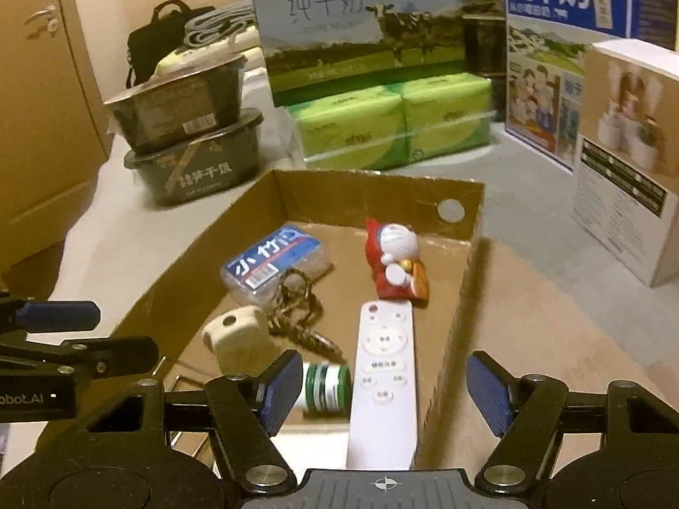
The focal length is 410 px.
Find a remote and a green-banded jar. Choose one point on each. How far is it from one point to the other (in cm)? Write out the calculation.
Remote: pixel (383, 374), depth ~ 24.7 cm
Green-banded jar: pixel (323, 388), depth ~ 23.1 cm
Difference in the image plane ~ 3.6 cm
Depth difference = 24.7 - 23.1 = 1.6 cm
Straight-line distance = sqrt(difference in the image plane**2 + depth difference**2) = sqrt(3.6**2 + 1.6**2) = 3.9 cm
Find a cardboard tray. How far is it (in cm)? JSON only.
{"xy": [374, 190], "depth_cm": 36.8}
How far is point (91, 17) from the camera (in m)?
1.020
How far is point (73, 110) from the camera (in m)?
1.187
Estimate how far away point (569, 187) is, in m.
0.433
